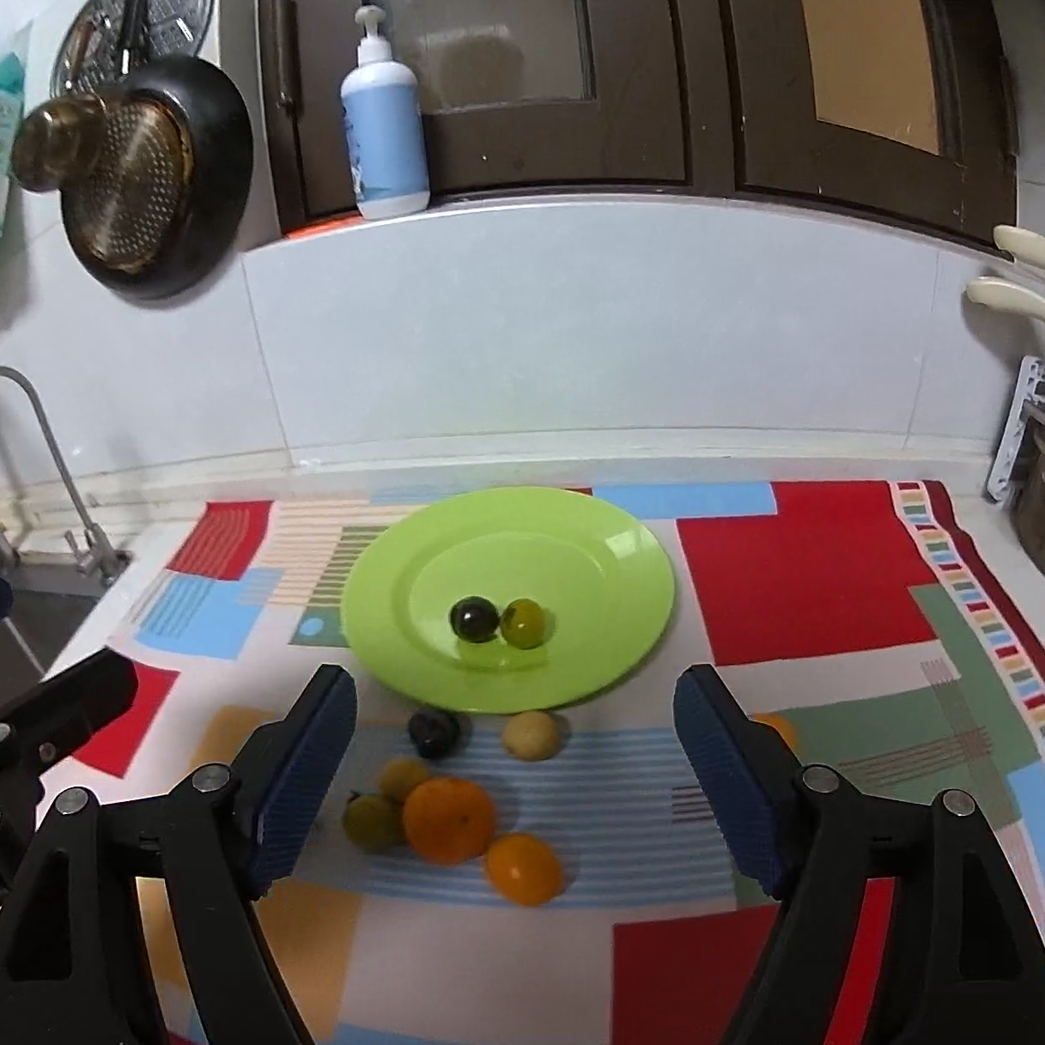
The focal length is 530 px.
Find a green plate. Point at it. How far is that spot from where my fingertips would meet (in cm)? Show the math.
Where the fingertips would meet: at (519, 672), depth ≈ 12.9 cm
Green plate: at (593, 554), depth ≈ 37.4 cm
Ahead = object depth − fingertip depth = 37.4 − 12.9 = 24.5 cm
Right of the fingertips ≈ 5.5 cm
Down from the fingertips ≈ -1.7 cm
Straight-line distance = √(ahead² + right² + down²) = √(24.5² + 5.5² + (-1.7)²) = 25.2 cm
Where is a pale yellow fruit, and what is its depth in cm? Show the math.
Pixel: (532, 734)
Opposite edges: (501, 736), (561, 736)
Size in pixels = 561 − 501 = 60 px
Physical size ≈ 2.9 cm
Distance from the camera = focal length × physical size / size in pixels = 530 × 2.9 / 60 = 25.6 cm
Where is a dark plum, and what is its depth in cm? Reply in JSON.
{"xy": [475, 618], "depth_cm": 30.7}
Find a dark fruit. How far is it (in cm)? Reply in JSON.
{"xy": [434, 732], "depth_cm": 24.8}
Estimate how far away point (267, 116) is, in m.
0.328
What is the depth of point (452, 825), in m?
0.195
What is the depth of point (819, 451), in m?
0.406
